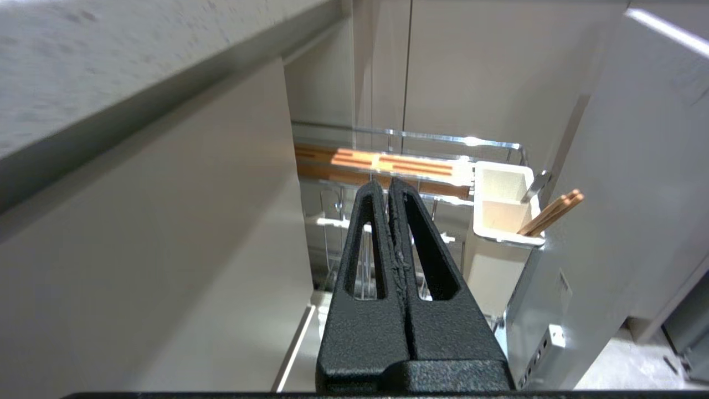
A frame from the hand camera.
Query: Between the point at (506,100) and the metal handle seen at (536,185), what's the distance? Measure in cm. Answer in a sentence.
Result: The straight-line distance between the point at (506,100) and the metal handle seen at (536,185) is 22.4 centimeters.
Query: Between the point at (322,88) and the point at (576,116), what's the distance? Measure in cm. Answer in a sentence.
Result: The straight-line distance between the point at (322,88) and the point at (576,116) is 45.6 centimeters.
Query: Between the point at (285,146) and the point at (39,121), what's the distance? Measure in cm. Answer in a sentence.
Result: The straight-line distance between the point at (285,146) and the point at (39,121) is 24.4 centimeters.
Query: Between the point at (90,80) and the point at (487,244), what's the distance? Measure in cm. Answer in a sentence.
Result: The straight-line distance between the point at (90,80) and the point at (487,244) is 41.9 centimeters.
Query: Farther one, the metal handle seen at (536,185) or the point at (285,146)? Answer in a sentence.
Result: Seen from the camera, of the metal handle seen at (536,185) and the point at (285,146) the further one is the metal handle seen at (536,185).
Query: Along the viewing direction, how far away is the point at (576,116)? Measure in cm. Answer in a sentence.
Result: The z-distance from the camera to the point at (576,116) is 63.3 centimeters.
